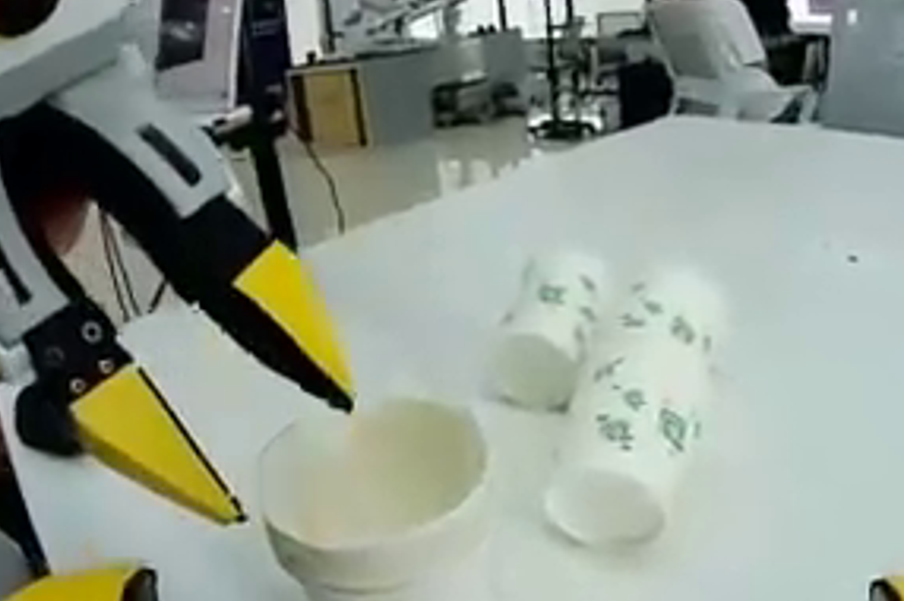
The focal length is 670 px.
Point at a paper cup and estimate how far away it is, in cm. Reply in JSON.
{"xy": [548, 327], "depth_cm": 36.6}
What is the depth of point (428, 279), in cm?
59.3
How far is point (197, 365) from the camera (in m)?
0.474
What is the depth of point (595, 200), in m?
0.769
